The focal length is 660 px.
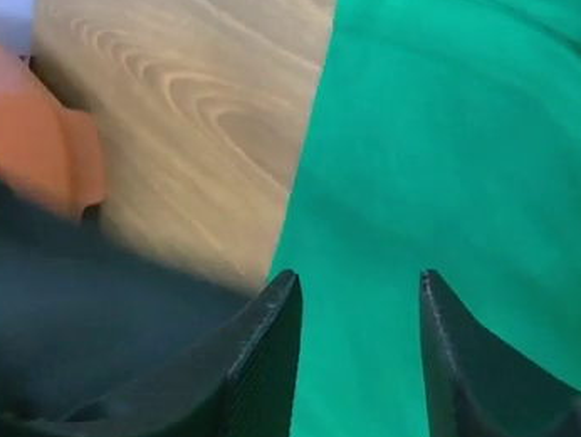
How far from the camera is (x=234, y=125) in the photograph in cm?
33.7

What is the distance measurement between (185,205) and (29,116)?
13.8cm

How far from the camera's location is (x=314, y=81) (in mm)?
284

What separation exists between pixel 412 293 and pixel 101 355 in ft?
0.350

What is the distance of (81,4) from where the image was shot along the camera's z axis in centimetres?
49.1

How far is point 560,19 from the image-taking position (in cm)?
18.3

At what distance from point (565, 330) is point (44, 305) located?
0.136 metres

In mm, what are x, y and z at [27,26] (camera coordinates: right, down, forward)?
(-223, -166, 594)

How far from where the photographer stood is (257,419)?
0.097 metres

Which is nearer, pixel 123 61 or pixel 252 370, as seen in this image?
pixel 252 370

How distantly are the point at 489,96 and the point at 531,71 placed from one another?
19 millimetres

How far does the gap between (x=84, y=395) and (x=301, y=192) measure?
0.134 m

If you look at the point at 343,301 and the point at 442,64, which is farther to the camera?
the point at 343,301

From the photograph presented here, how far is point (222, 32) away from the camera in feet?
1.118

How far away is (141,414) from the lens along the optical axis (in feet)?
0.249

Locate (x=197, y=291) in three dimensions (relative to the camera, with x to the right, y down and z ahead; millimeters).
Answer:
(-22, 18, 166)

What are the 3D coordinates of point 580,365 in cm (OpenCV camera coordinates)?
(8.0, 4.1, 17.4)

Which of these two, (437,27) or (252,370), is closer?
(252,370)

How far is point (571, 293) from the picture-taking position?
0.177m

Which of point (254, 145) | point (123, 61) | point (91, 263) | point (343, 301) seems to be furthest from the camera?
point (123, 61)

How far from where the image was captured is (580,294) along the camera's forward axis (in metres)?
0.174

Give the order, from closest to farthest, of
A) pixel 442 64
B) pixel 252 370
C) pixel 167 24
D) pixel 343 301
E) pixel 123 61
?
pixel 252 370, pixel 442 64, pixel 343 301, pixel 167 24, pixel 123 61

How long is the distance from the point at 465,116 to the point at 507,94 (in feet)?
0.060
